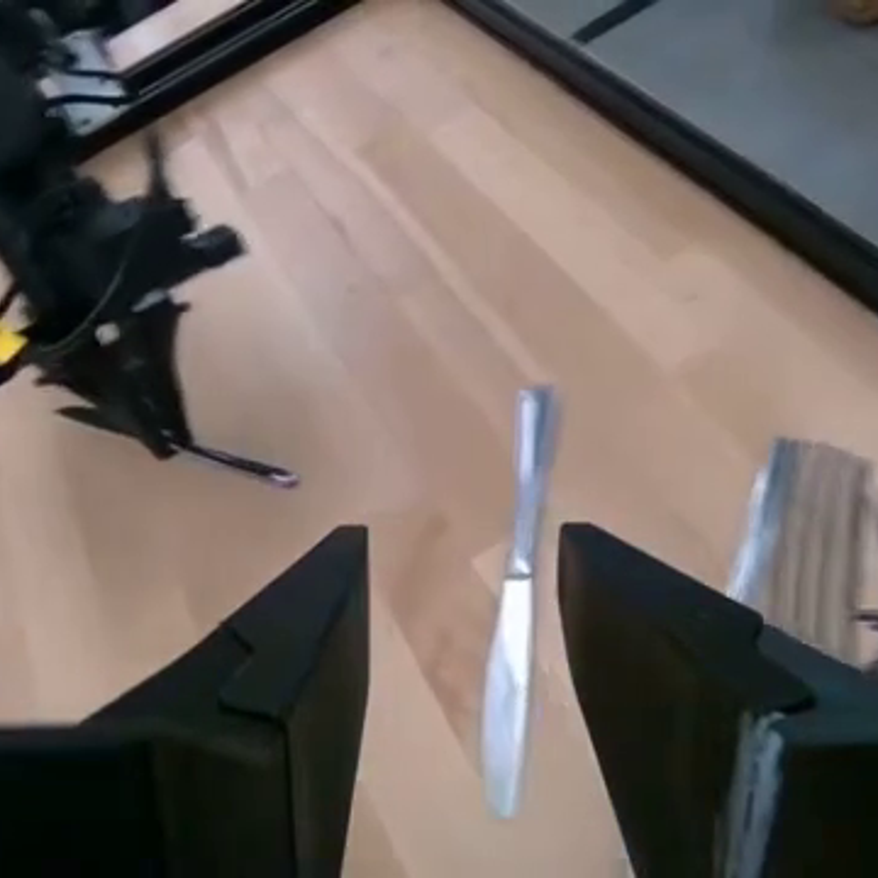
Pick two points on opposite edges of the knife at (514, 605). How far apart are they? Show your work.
Real size: about 21.4 cm
Opposite edges: (496, 815), (534, 385)
Size in pixels = sqrt((534 - 496)^2 + (815 - 385)^2) = 432 px
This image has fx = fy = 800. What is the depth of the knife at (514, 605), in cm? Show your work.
Distance from the camera = focal length * real size / size in pixels = 800 * 21.4 / 432 = 39.6 cm
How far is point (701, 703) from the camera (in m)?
0.07
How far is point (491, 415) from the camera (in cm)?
43.6
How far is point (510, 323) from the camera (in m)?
0.47
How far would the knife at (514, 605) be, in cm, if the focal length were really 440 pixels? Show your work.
Distance from the camera = focal length * real size / size in pixels = 440 * 21.4 / 432 = 21.8 cm
